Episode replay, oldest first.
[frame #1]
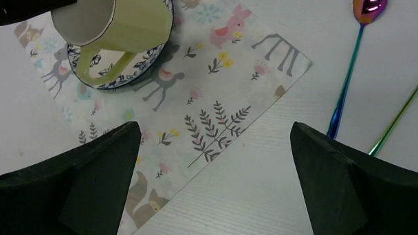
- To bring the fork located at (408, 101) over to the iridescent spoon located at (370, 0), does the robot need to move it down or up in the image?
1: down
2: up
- 2
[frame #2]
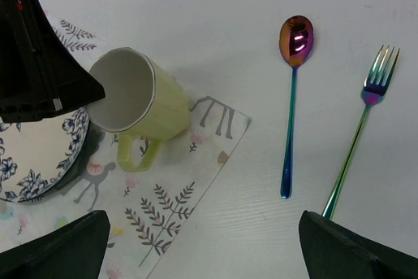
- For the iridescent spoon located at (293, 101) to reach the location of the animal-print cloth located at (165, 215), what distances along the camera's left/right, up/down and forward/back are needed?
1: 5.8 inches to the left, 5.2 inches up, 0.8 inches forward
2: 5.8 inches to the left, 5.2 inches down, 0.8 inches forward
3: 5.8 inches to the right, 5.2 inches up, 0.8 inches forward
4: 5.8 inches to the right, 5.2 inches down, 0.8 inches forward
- 2
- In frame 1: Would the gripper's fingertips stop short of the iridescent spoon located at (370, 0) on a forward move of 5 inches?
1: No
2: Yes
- 2
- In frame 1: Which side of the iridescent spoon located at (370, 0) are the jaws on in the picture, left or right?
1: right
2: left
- 2
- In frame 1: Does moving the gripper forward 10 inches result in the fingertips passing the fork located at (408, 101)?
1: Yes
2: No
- 1
